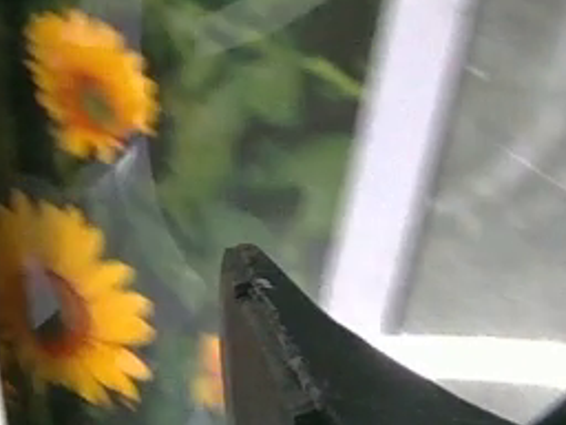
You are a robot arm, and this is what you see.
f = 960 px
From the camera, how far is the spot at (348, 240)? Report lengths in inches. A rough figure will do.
9
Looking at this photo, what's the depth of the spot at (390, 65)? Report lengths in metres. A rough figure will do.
0.20
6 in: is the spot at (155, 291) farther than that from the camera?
yes
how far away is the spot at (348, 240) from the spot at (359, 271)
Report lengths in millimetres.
7
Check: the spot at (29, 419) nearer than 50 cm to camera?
yes
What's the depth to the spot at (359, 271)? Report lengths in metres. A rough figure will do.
0.22
